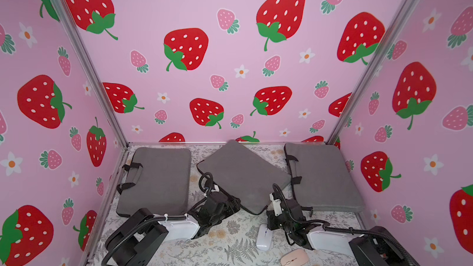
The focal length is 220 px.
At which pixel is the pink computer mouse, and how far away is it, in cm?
(295, 259), 81.9 cm
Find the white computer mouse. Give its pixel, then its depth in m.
(264, 244), 0.868 m
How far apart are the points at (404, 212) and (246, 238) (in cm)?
58.0
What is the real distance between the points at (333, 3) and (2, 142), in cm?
111.3
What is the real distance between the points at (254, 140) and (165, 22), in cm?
73.4
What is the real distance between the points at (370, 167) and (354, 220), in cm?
24.0
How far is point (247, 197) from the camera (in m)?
0.989
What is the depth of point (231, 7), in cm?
77.5
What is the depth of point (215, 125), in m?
1.182
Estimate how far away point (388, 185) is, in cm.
85.0
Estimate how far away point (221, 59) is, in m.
0.919
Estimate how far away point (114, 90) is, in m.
1.006
